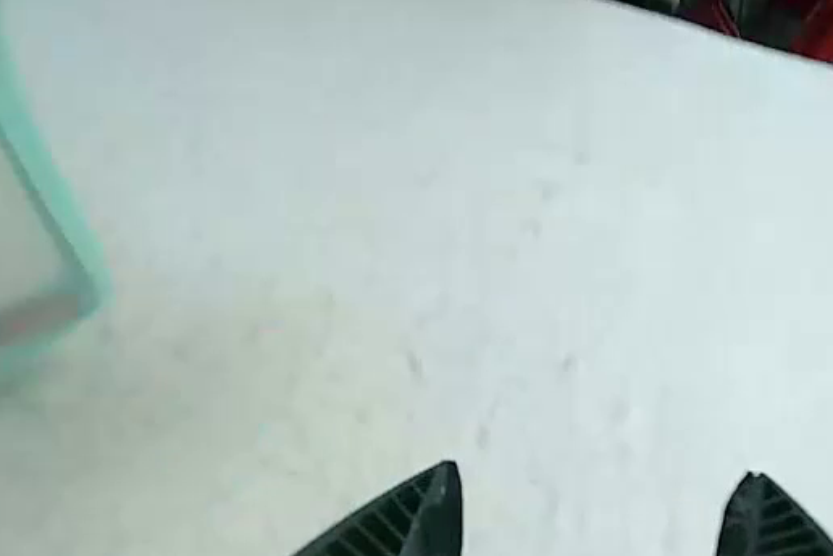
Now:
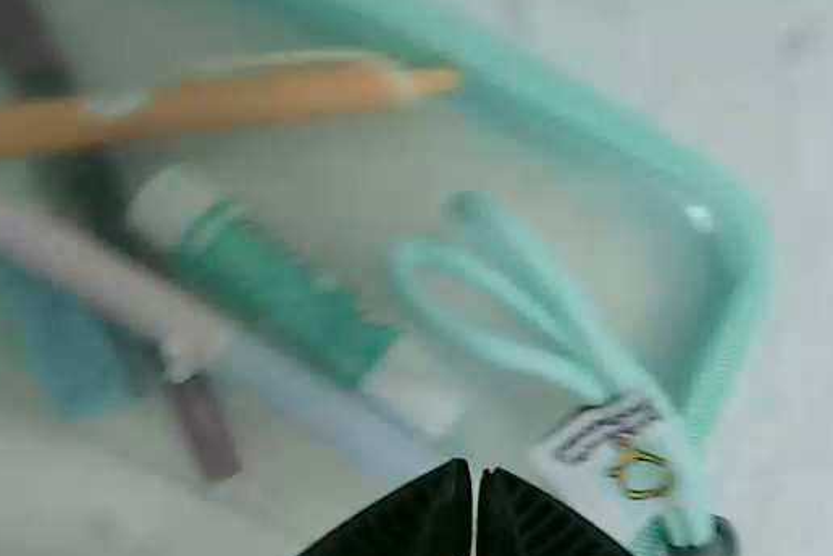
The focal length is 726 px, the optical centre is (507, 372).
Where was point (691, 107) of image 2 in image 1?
[519, 381]
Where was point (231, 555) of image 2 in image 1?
out of view
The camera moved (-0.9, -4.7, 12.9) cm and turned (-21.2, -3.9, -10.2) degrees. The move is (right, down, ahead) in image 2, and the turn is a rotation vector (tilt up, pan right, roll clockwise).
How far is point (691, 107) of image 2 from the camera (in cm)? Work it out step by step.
In image 1: (519, 381)
Lens distortion: small
Without the rotation = (519, 381) rotated by (21.2, 3.9, 10.2) degrees = (595, 109)
Shift in x = 595 − 691 = -96 px
Pixels from centre = 595 − 507 = 88 px
Depth = (focal length × move right − pixels from centre × move ahead) / shift = (726 × (-0.9) − 88 × 12.9) / (-96) = (-653.4 − 1135.2) / (-96) = -1788.6 / (-96) = 18.6 cm
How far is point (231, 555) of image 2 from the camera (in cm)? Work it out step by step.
In image 1: out of view, so can't triangulate
Depth by eye ≈ 18.0 cm
